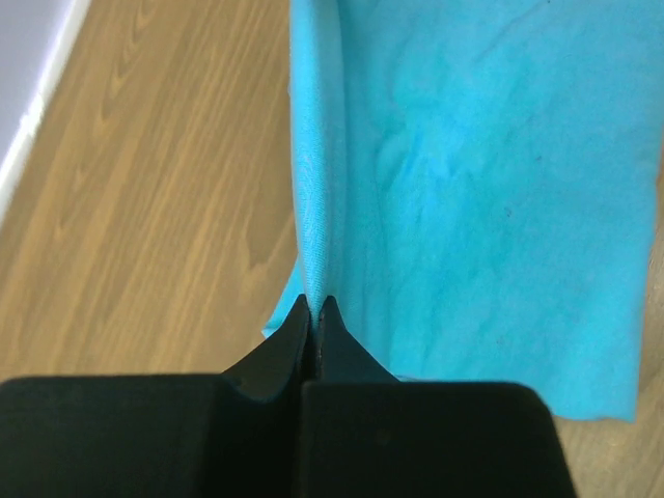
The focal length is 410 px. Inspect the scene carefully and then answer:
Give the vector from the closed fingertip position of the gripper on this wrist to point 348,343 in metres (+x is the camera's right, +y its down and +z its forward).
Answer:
(0.010, 0.003, -0.052)

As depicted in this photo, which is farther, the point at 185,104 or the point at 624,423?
the point at 185,104

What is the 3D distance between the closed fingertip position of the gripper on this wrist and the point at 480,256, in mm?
102

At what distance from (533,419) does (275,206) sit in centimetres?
23.9

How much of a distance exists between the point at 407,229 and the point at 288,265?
7.9 cm

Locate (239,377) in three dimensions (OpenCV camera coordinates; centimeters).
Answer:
(-1.8, 2.3, 7.6)

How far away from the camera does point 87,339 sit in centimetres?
29.7

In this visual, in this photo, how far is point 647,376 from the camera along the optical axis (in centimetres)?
19.1

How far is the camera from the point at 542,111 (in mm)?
205

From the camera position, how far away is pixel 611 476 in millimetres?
191

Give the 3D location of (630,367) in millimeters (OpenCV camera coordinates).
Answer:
(140, 54, 190)

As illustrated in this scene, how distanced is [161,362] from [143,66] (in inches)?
8.72

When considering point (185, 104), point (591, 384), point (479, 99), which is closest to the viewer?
point (591, 384)

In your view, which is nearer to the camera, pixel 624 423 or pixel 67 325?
pixel 624 423

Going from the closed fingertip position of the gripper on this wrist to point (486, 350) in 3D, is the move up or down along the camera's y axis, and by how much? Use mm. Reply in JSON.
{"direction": "down", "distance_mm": 30}

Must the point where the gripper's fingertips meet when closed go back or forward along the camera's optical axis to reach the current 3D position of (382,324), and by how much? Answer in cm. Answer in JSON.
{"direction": "forward", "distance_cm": 6.0}

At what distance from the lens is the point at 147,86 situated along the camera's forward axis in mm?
305

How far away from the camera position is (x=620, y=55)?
0.651 feet

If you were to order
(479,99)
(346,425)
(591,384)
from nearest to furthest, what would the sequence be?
(346,425), (591,384), (479,99)

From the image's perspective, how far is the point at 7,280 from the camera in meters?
0.33

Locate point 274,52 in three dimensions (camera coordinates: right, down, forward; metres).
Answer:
(-0.041, -0.136, 0.273)

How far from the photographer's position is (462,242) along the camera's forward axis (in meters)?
0.21

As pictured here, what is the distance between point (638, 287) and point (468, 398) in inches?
8.08

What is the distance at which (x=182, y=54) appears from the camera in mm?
298

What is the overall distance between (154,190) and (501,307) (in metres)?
0.24

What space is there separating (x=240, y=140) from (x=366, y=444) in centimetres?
26.9

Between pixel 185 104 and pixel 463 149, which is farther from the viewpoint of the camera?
pixel 185 104
